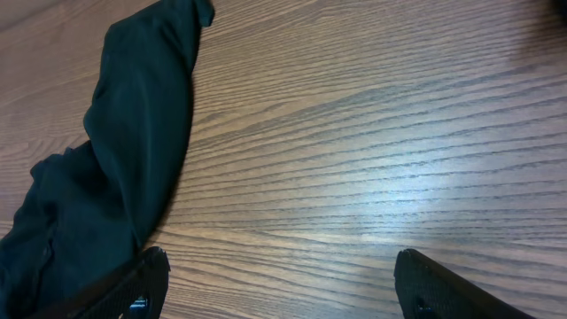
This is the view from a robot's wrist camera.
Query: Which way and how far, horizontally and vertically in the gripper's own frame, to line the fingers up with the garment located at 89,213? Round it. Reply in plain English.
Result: In the tool frame, pointing the fingers straight at the garment located at 89,213 calls for a shift of 20 centimetres left and 11 centimetres down.
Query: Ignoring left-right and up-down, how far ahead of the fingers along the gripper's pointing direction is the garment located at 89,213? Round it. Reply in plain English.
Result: To be level with the garment located at 89,213, the gripper must still advance 18 centimetres.
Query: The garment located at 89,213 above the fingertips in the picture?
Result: Yes.
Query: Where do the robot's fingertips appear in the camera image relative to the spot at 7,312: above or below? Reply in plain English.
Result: The robot's fingertips appear above the spot at 7,312 in the camera image.
